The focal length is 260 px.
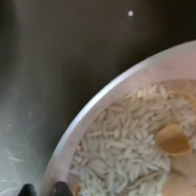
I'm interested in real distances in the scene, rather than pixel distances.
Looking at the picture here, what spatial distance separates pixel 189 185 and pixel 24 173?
0.073 meters

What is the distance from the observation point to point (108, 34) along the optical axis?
126mm

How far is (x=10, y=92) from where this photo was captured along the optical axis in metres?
0.120

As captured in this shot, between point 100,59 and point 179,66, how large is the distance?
0.033m

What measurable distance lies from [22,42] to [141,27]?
0.055 meters

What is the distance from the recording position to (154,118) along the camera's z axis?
4.66 inches

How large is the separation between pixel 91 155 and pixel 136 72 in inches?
1.54

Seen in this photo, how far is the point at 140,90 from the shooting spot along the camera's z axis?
0.388ft

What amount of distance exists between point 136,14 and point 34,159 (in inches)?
3.25

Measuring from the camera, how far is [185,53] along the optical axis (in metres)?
0.112

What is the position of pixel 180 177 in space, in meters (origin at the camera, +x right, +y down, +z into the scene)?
(0.034, 0.034, 0.119)

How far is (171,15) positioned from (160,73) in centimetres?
3.1

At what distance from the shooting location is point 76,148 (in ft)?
0.368

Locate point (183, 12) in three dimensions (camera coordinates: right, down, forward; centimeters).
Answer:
(3.7, -3.8, 13.0)

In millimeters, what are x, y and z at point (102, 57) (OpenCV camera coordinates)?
(1, -19, 126)

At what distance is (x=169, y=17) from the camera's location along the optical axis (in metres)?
0.129

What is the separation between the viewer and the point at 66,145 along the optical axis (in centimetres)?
10.9

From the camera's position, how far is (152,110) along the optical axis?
0.118 meters
